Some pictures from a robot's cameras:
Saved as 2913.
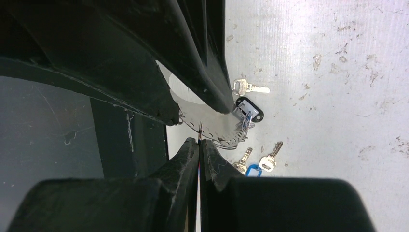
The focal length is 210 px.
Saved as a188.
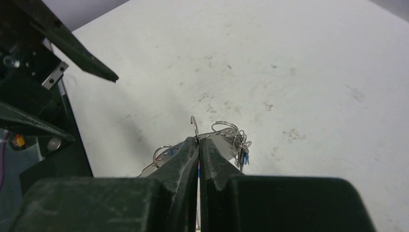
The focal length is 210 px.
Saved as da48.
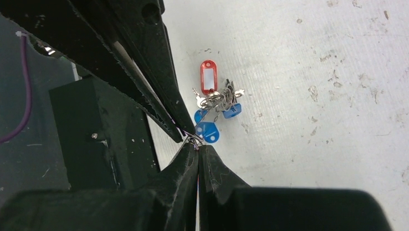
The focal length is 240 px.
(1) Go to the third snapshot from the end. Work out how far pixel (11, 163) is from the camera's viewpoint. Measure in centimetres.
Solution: 44.5 centimetres
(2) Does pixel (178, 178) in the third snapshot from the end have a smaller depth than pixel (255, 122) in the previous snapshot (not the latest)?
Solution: yes
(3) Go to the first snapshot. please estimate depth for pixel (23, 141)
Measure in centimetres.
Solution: 42.4 centimetres
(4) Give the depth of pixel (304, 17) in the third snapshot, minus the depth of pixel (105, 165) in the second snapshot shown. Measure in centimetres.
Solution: -7.3 centimetres
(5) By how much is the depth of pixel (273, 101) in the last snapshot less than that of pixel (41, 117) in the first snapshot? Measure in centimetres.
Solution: 7.8 centimetres
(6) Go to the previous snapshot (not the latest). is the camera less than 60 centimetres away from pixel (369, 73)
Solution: yes
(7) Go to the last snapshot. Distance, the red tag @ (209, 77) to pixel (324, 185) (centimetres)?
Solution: 20.5 centimetres
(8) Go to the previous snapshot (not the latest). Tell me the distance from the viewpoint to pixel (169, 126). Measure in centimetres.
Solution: 41.5 centimetres
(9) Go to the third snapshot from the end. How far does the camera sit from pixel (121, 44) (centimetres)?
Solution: 9.8 centimetres
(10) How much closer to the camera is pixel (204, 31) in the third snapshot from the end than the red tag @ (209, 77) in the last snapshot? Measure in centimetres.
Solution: 24.7 centimetres
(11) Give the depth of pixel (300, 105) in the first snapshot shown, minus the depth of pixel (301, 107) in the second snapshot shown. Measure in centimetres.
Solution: -8.4 centimetres
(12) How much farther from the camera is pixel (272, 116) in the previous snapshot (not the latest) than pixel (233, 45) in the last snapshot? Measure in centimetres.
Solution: 5.2 centimetres
